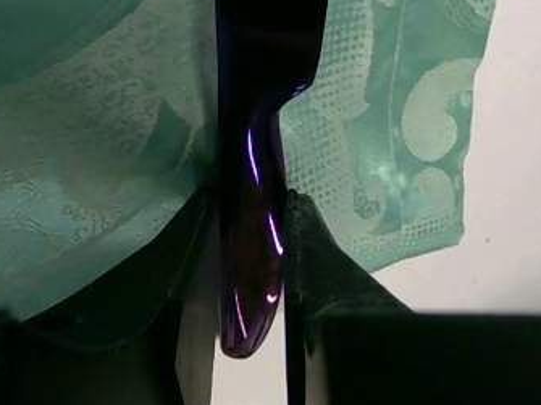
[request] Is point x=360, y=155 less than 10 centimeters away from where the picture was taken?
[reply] No
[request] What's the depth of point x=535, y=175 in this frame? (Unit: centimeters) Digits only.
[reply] 25.7
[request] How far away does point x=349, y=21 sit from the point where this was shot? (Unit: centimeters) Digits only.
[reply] 13.5
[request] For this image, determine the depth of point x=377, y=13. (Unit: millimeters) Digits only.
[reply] 139
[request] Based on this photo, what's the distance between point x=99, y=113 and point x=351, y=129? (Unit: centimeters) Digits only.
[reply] 6.9
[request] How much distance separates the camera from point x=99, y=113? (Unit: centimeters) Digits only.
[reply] 11.4
